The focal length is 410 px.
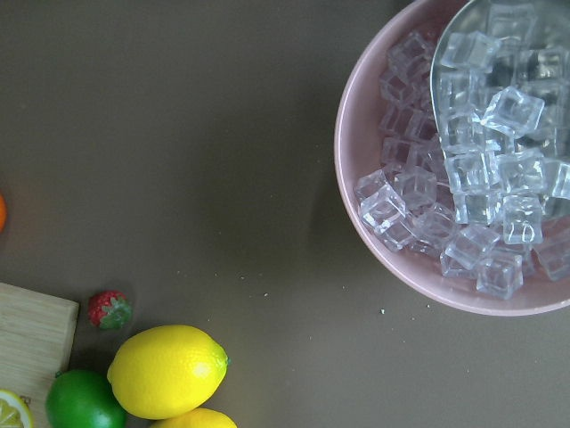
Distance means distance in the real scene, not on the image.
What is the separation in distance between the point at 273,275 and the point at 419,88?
7.29 inches

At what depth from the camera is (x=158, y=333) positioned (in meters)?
0.314

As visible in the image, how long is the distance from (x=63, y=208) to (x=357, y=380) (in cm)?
29.5

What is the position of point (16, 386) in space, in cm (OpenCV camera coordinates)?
(-22.9, 14.8, 34.8)

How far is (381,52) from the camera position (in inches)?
10.41

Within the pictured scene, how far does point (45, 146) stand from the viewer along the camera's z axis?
36.4 centimetres

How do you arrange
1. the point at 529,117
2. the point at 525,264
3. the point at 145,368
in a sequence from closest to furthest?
the point at 529,117, the point at 525,264, the point at 145,368

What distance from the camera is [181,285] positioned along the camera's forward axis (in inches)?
14.03

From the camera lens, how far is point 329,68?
1.130ft

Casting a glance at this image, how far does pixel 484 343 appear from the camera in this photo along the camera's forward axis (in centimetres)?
33.9

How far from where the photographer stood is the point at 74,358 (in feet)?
1.188

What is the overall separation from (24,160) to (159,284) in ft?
0.540

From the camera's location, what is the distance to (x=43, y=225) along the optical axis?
1.197 ft

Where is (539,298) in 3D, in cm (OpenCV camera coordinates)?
(15.5, 5.2, 25.2)

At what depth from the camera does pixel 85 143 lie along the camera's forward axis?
361 millimetres

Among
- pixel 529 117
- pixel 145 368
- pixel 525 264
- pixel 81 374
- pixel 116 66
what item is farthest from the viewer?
pixel 116 66

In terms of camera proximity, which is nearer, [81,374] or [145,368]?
[145,368]

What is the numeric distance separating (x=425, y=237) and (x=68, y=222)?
30.0 cm

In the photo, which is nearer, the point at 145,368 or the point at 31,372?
the point at 145,368

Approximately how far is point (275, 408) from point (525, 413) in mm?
206

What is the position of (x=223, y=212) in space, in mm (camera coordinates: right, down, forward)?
(-53, 0, 353)

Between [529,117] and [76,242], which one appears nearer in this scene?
[529,117]

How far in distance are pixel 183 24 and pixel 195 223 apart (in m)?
0.171
